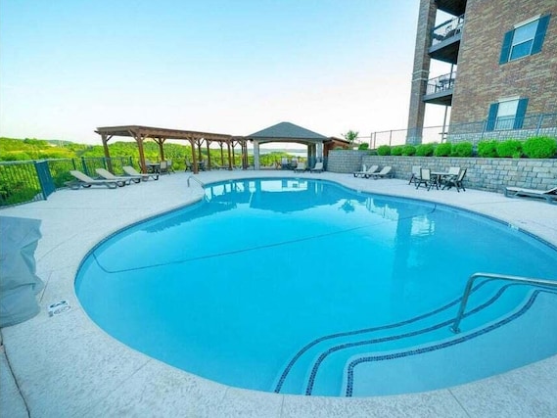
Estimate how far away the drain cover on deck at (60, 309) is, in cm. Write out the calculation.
Opposite edges: (47, 312), (69, 303)
Physical span: about 24.9 cm
Apparent span = sqrt((69 - 47)^2 + (312 - 303)^2) = 24 px
Focal length: about 230 px
Distance = focal length * physical span / apparent span = 230 * 24.9 / 24 = 238.6 cm
